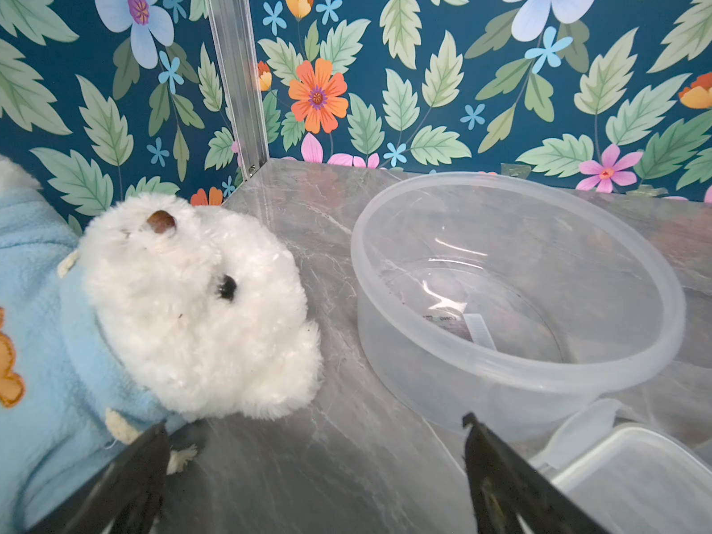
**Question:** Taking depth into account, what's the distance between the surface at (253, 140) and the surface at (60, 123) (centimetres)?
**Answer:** 26.2 centimetres

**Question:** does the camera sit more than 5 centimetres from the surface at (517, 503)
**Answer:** yes

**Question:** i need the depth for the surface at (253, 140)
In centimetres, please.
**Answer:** 46.2 centimetres

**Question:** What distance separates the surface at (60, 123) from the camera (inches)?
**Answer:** 8.8 inches

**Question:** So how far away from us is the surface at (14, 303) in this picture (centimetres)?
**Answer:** 11.2 centimetres

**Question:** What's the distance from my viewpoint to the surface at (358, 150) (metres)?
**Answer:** 0.456 metres

